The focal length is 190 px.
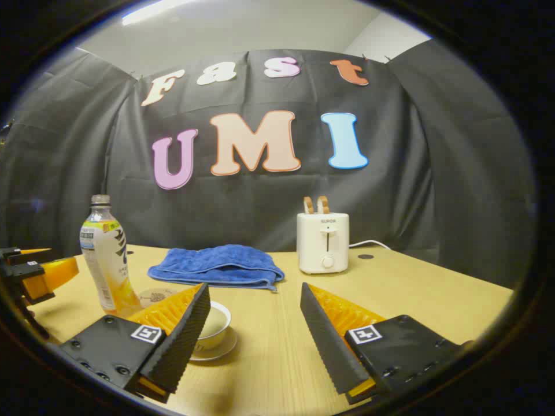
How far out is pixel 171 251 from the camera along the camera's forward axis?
0.498 meters

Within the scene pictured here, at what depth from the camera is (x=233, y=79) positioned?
0.807 m

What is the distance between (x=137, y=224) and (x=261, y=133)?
824 millimetres

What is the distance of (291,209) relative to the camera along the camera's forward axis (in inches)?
30.13

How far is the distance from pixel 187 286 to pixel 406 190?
2.700 feet

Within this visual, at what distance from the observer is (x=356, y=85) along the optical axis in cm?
71.0

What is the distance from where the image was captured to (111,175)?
78.0 centimetres

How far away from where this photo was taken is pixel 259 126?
2.533 ft

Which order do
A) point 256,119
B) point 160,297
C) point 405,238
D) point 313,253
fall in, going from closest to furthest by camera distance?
point 160,297
point 313,253
point 405,238
point 256,119

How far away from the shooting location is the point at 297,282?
39.8cm

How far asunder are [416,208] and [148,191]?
1.251 meters

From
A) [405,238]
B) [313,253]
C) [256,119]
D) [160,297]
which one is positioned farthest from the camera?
[256,119]

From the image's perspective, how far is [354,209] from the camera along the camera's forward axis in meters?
0.686

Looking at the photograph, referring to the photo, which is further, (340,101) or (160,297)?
(340,101)

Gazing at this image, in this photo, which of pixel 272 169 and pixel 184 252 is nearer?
pixel 184 252

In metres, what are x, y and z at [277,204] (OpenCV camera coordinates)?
(-0.001, -0.018, 0.769)

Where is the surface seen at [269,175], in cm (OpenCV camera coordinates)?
(-3.1, -15.3, 76.8)

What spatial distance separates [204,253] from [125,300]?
13.42 inches

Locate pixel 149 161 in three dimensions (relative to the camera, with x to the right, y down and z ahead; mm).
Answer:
(-675, -290, 788)

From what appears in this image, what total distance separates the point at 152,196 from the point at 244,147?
0.543m

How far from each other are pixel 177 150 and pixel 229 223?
49.6 cm

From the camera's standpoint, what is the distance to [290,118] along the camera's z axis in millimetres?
759
